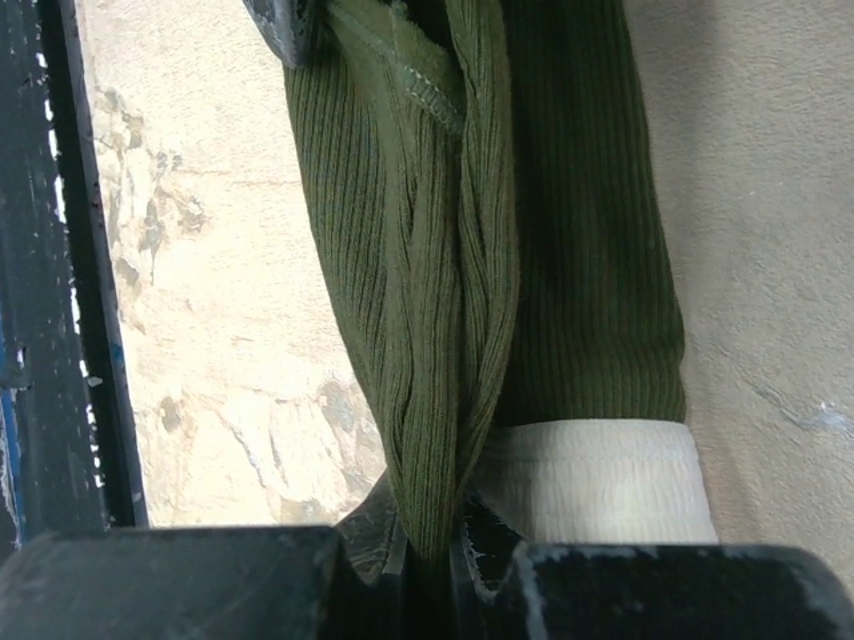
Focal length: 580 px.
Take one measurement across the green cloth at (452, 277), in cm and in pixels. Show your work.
Real span ≈ 7.1 cm
Opposite edges: (331, 300), (663, 238)
Span in pixels = sqrt((663 - 331)^2 + (300 - 238)^2) = 338 px
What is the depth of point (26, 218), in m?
0.245
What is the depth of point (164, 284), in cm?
21.2
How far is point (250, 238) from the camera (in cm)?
18.8
